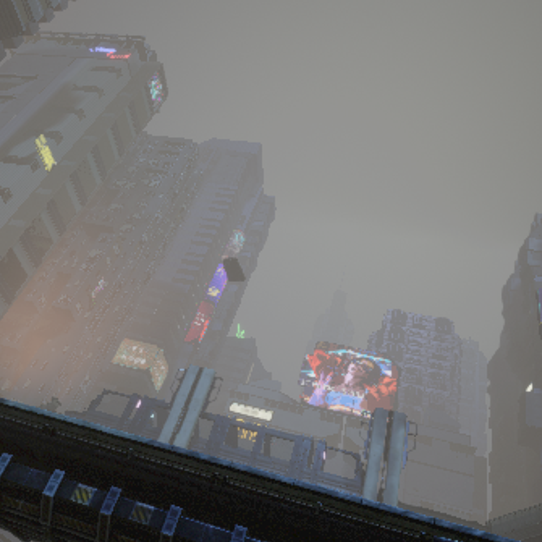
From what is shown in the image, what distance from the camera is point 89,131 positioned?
7249 cm

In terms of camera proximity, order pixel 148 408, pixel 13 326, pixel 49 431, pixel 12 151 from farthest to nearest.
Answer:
pixel 13 326
pixel 12 151
pixel 148 408
pixel 49 431

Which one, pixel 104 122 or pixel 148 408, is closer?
pixel 148 408

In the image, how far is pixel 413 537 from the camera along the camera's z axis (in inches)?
376

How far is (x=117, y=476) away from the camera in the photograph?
34.4 ft

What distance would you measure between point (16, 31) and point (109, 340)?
47.5 metres

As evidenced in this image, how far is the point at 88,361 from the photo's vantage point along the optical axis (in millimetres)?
73983

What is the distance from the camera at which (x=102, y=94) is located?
75878 millimetres

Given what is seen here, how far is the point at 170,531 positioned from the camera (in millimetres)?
9749

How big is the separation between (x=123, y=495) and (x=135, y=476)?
0.49m

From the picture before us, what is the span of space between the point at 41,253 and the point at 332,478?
46538 mm

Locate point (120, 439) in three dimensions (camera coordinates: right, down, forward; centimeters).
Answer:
(-324, 359, 1082)

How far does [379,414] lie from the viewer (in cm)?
3640

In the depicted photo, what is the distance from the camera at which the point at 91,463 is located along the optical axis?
34.8 feet

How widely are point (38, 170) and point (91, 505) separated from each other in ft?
205

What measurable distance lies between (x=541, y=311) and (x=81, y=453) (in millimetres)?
56059

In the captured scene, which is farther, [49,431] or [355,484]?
[355,484]

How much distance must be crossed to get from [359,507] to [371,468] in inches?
1024

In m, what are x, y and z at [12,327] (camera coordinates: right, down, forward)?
(-37.03, 8.10, 71.15)

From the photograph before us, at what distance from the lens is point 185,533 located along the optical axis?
985 centimetres

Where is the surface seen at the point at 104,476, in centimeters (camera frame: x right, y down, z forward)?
(-352, 431, 1059)

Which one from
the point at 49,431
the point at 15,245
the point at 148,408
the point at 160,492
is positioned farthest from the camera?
the point at 15,245
